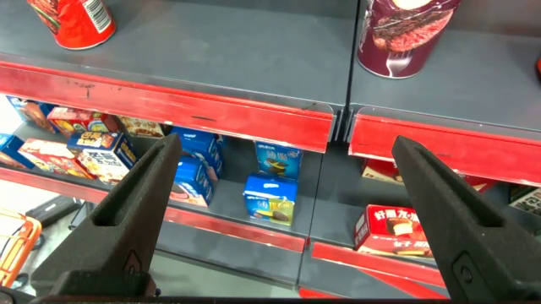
Question: depth from camera for the red box at x=393, y=228
Measure in centimeters. Use a full sentence.
Answer: The camera sees the red box at x=393, y=228 at a depth of 46.3 cm.

Question: The red box at x=393, y=228 and the surface at x=167, y=16: distance, in centimeters? Use a full sentence.
Answer: distance from the red box at x=393, y=228 to the surface at x=167, y=16 is roughly 45.6 cm

Question: How far from the camera would you say the surface at x=454, y=235 is, in centimeters? Use a full sentence.
Answer: Measured from the camera, the surface at x=454, y=235 is 8.2 cm away.

Question: Which is the far one, the surface at x=378, y=127 or the surface at x=362, y=173? Use a full sentence.
Answer: Of the surface at x=378, y=127 and the surface at x=362, y=173, the camera is farther from the surface at x=362, y=173.

